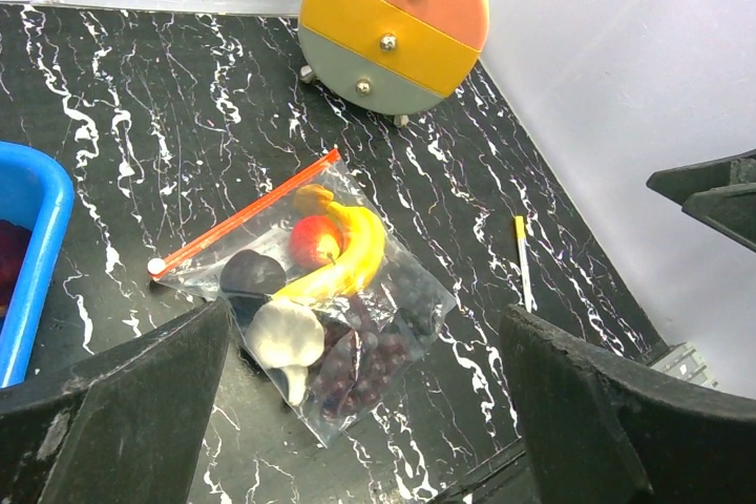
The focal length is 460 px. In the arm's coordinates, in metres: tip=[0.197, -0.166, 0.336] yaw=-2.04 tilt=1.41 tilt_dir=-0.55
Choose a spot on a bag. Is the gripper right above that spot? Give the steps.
Bag: at (340, 303)
Going straight down, the gripper lands at: (217, 439)
Offset right in the image ≈ 0.088 m
Offset up in the image ≈ 0.122 m
Image right, in the arm's axes = (cos(yaw), sin(yaw)) = (cos(-2.04), sin(-2.04)) = (-0.452, -0.892)
Image up, in the arm's axes = (-sin(yaw), cos(yaw)) = (0.892, -0.452)
Move = offset right × image right + offset up × image up = 0.088 × (-0.452, -0.892) + 0.122 × (0.892, -0.452) = (0.069, -0.134) m
Target = tip + move = (0.197, -0.166) + (0.069, -0.134) = (0.266, -0.300) m
Length of the move = √(0.069² + (-0.134)²) = 0.151 m
Lined up (within 0.02 m)? 0.151 ≥ 0.02, so no
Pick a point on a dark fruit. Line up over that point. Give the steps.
Dark fruit: at (253, 273)
Going straight down, the gripper lands at: (217, 439)
Offset right in the image ≈ 0.005 m
Offset up in the image ≈ 0.150 m
Image right, in the arm's axes = (cos(yaw), sin(yaw)) = (cos(-2.04), sin(-2.04)) = (-0.452, -0.892)
Image up, in the arm's axes = (-sin(yaw), cos(yaw)) = (0.892, -0.452)
Move = offset right × image right + offset up × image up = 0.005 × (-0.452, -0.892) + 0.150 × (0.892, -0.452) = (0.132, -0.072) m
Target = tip + move = (0.197, -0.166) + (0.132, -0.072) = (0.329, -0.238) m
Length of the move = √(0.132² + (-0.072)²) = 0.150 m
Lined up already (within 0.02 m)? 0.150 ≥ 0.02, so no
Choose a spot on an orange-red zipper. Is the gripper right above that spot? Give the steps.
Orange-red zipper: at (235, 221)
Going straight down, the gripper lands at: (217, 439)
Offset right in the image ≈ -0.019 m, ignoring height (the point only appears right of the landing spot because of the viewpoint)
Offset up in the image ≈ 0.220 m
Image right, in the arm's axes = (cos(yaw), sin(yaw)) = (cos(-2.04), sin(-2.04)) = (-0.452, -0.892)
Image up, in the arm's axes = (-sin(yaw), cos(yaw)) = (0.892, -0.452)
Move = offset right × image right + offset up × image up = -0.019 × (-0.452, -0.892) + 0.220 × (0.892, -0.452) = (0.205, -0.082) m
Target = tip + move = (0.197, -0.166) + (0.205, -0.082) = (0.402, -0.248) m
Length of the move = √(0.205² + (-0.082)²) = 0.221 m
Lined up (within 0.02 m)? 0.221 ≥ 0.02, so no
